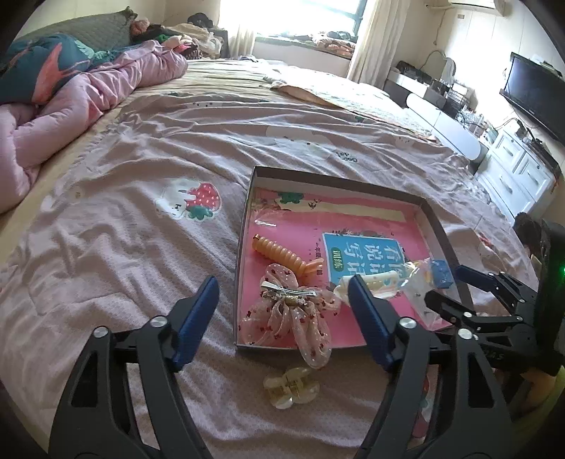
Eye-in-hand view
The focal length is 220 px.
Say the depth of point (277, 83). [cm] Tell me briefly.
Its depth is about 72.8 centimeters.
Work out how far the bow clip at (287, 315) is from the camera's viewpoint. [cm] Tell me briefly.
Maybe 16.0 centimeters.
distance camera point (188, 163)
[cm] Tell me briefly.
It's roughly 31.2 centimeters from the lens.
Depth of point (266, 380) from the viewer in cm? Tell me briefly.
The depth is 13.8 centimeters.
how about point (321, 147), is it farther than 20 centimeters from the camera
yep
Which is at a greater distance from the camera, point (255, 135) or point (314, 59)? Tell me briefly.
Point (314, 59) is more distant.
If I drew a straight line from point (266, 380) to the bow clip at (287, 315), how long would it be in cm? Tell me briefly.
Straight line: 5.7 centimeters.
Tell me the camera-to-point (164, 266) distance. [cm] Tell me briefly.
Point (164, 266) sits about 20.2 centimeters away.
